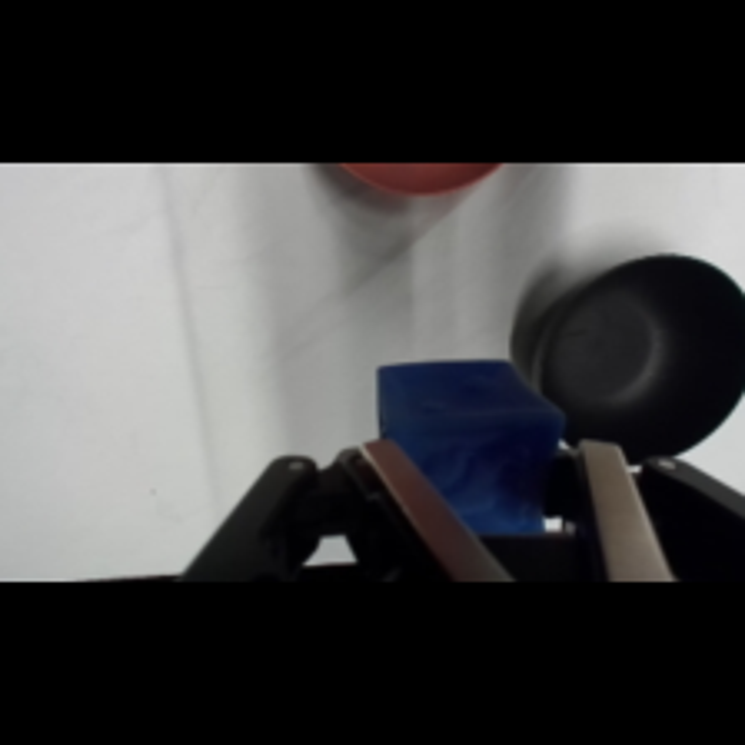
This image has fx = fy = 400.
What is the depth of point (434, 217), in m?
0.35
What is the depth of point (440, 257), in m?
0.35
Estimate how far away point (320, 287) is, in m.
0.36
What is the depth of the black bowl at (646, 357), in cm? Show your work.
True span ≈ 16.9 cm
Opposite edges: (597, 280), (701, 439)
Span in pixels = √((701 - 597)² + (439 - 280)²) = 190 px
Distance = focal length × true span / span in pixels = 400 × 16.9 / 190 = 35.6 cm
